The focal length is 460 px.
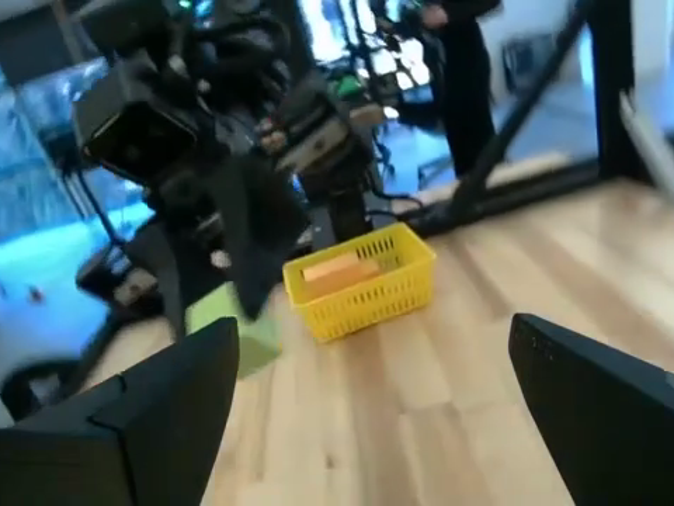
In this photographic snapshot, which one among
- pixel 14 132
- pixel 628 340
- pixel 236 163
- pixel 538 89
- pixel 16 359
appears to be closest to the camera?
pixel 236 163

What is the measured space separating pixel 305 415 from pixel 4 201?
4804 millimetres

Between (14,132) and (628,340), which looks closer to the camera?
(628,340)

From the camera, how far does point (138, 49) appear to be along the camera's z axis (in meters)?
0.258

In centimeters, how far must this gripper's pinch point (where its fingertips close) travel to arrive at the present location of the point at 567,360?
4.2

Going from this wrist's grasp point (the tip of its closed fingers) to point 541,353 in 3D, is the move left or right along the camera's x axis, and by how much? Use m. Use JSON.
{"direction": "right", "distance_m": 0.033}

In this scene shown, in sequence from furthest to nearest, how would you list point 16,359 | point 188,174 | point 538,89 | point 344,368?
1. point 16,359
2. point 538,89
3. point 344,368
4. point 188,174

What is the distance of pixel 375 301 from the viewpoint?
459mm

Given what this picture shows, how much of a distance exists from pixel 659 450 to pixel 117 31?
29.2cm

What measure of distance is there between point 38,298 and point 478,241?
389.2 centimetres

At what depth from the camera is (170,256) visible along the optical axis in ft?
0.782

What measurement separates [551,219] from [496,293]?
0.169m

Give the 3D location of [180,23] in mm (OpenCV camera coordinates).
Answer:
(-93, -136, 267)

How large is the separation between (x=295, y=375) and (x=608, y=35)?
0.526 metres

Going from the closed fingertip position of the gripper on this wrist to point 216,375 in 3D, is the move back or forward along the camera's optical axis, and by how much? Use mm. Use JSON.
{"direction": "back", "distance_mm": 19}

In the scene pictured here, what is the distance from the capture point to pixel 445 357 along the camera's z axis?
0.401m

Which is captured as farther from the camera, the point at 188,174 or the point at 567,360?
the point at 188,174

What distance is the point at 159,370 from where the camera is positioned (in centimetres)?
7.5

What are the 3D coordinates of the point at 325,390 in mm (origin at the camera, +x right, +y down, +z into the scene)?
(-11, 124, 408)

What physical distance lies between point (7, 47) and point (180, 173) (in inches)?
178.97

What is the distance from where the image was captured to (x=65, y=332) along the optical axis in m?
2.791

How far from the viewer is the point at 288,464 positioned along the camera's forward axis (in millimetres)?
344

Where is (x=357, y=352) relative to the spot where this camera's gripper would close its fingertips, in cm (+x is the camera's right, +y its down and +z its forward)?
(1.1, 7.7, 33.6)

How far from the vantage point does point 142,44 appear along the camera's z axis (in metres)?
0.258

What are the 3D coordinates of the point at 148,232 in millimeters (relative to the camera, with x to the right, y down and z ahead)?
(-104, -11, 248)

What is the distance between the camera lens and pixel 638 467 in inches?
2.67
